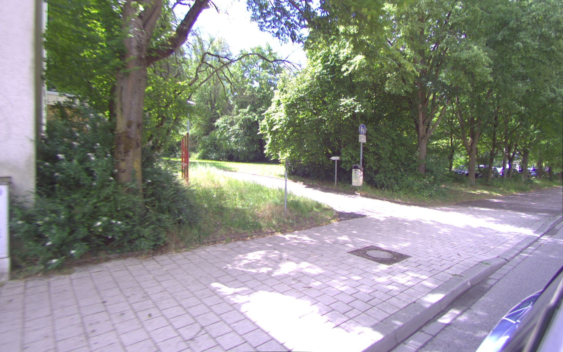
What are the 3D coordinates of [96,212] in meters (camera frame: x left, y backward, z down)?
(2.53, -4.05, 0.53)

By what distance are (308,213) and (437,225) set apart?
335 cm

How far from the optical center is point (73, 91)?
6231 millimetres

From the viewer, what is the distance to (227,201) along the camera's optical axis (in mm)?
7532

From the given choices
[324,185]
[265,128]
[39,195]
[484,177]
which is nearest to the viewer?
[39,195]

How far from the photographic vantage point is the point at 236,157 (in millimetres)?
44048

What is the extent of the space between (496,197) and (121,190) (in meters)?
17.1

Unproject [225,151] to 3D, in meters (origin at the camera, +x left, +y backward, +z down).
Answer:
(8.15, -45.30, -3.21)

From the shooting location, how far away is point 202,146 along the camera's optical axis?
158ft

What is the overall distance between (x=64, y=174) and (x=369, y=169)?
40.7ft

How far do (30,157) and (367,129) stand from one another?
1368cm

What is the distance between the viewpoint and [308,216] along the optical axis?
282 inches

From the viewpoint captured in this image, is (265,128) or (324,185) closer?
(324,185)

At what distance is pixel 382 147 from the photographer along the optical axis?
12884mm

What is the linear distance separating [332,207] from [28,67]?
7091mm

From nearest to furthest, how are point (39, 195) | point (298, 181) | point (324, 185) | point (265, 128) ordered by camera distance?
point (39, 195) < point (324, 185) < point (298, 181) < point (265, 128)

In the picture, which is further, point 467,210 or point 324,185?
point 324,185

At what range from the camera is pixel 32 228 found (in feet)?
11.5

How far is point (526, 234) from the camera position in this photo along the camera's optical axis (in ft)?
23.1

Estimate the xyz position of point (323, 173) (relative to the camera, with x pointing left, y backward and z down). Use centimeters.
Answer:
(-254, -1623, 3)

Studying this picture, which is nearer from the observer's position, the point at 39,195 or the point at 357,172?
the point at 39,195

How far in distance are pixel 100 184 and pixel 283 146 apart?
48.2ft

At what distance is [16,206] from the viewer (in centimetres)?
338
